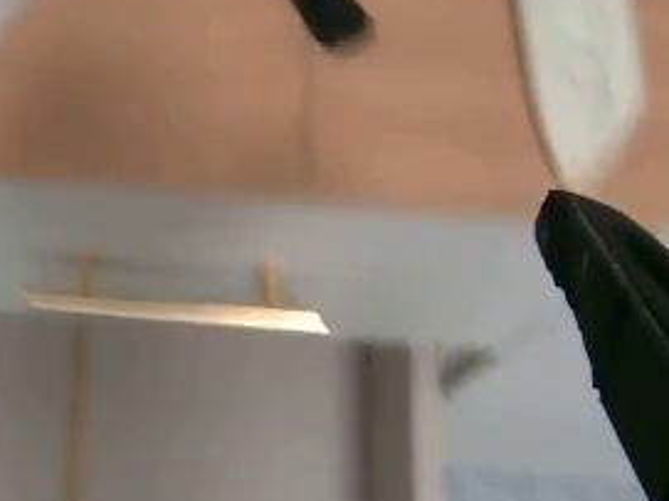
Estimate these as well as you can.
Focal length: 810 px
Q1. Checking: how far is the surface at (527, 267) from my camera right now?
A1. 44 cm.

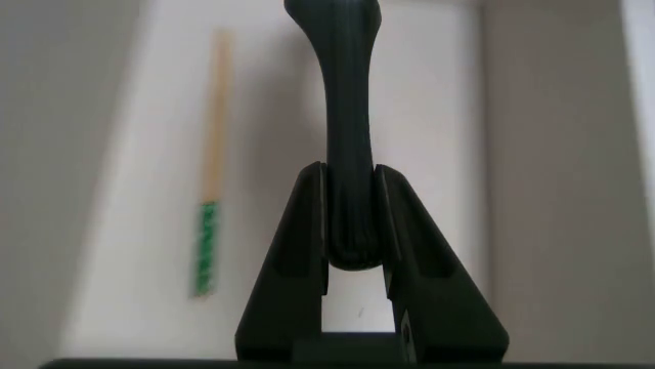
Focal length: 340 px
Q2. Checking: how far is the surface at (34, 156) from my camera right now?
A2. 21 cm.

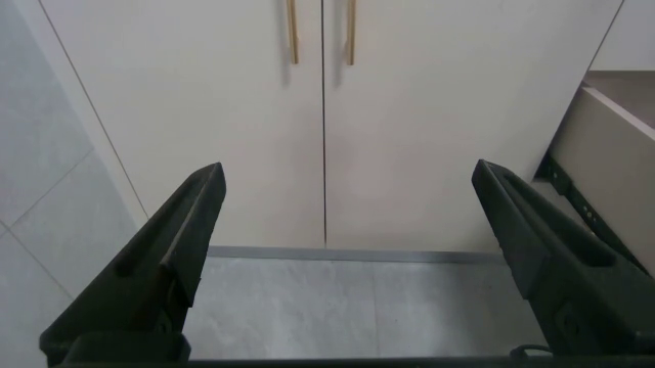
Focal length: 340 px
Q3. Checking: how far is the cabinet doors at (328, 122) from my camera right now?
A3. 60 cm.

